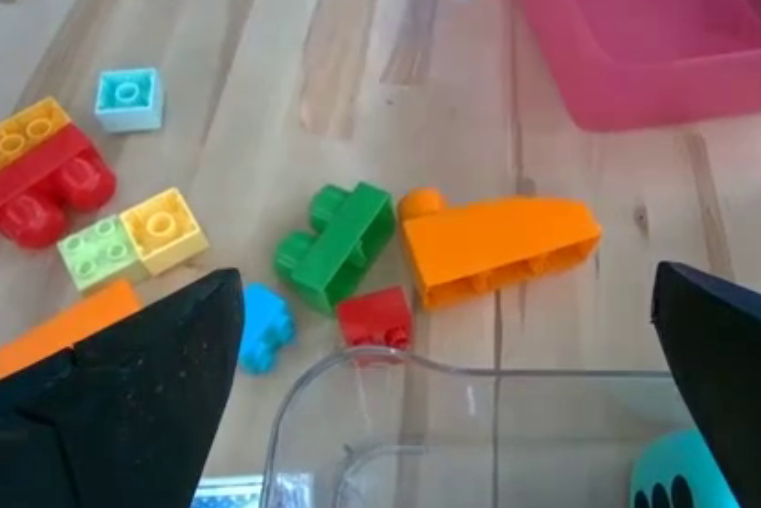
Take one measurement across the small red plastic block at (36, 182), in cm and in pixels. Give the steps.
Physical size: about 4.3 cm
Edge pixels: (20, 157), (65, 226)
Apparent size = sqrt((65 - 20)^2 + (226 - 157)^2) = 82 px
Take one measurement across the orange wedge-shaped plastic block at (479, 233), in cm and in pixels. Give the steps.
Physical size: about 9.5 cm
Edge pixels: (410, 254), (584, 203)
Apparent size = sqrt((584 - 410)^2 + (254 - 203)^2) = 181 px
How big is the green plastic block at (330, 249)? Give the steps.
Physical size: about 6.6 cm
Edge pixels: (299, 292), (376, 187)
Apparent size = sqrt((376 - 299)^2 + (292 - 187)^2) = 130 px
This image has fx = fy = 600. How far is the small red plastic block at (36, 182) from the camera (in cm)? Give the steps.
Depth = focal length * physical size / apparent size = 600 * 4.3 / 82 = 31.5 cm
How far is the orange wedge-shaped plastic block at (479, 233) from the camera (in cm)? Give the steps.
Depth = focal length * physical size / apparent size = 600 * 9.5 / 181 = 31.5 cm
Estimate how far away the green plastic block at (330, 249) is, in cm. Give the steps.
Depth = focal length * physical size / apparent size = 600 * 6.6 / 130 = 30.5 cm
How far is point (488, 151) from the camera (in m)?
0.36
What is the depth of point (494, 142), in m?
0.37
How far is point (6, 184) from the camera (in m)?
0.30
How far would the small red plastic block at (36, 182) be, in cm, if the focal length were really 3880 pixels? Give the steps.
Depth = focal length * physical size / apparent size = 3880 * 4.3 / 82 = 203.5 cm
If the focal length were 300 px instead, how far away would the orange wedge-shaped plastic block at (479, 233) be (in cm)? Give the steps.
Depth = focal length * physical size / apparent size = 300 * 9.5 / 181 = 15.7 cm
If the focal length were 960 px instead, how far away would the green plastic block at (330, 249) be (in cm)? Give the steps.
Depth = focal length * physical size / apparent size = 960 * 6.6 / 130 = 48.7 cm
